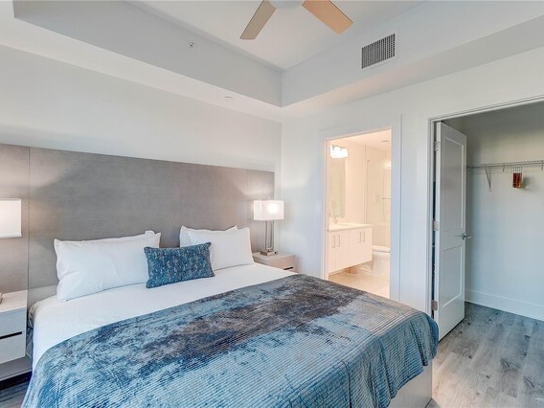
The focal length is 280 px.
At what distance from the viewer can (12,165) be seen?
210cm

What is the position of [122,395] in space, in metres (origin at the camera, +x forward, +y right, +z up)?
(1.01, -0.55, -0.70)

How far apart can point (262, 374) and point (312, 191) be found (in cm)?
280

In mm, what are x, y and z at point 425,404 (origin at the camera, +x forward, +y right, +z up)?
(1862, 1031, -1344)

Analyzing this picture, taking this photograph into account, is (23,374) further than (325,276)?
No

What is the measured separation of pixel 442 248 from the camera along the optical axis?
2.71 m

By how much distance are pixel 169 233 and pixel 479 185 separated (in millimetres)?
3915

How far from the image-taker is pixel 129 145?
107 inches

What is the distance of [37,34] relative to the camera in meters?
2.00

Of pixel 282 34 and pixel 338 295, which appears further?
pixel 282 34

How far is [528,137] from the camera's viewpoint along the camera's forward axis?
129 inches

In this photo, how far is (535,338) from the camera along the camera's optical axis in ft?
8.90

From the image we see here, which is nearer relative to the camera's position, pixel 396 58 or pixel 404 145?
pixel 396 58

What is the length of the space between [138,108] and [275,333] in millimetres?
2493

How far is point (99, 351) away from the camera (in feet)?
4.29

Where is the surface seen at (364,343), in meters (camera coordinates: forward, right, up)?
(1.41, 0.47, -0.71)

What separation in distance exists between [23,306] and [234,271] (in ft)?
5.20

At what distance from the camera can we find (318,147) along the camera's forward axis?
3646mm

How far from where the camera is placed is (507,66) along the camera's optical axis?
7.28ft

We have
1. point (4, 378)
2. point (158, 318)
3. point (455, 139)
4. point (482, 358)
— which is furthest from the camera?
point (455, 139)

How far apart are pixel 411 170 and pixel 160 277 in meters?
2.56

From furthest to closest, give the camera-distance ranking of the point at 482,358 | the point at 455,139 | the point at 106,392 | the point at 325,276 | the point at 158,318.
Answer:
the point at 325,276 > the point at 455,139 > the point at 482,358 > the point at 158,318 > the point at 106,392

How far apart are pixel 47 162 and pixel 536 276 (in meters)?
5.10
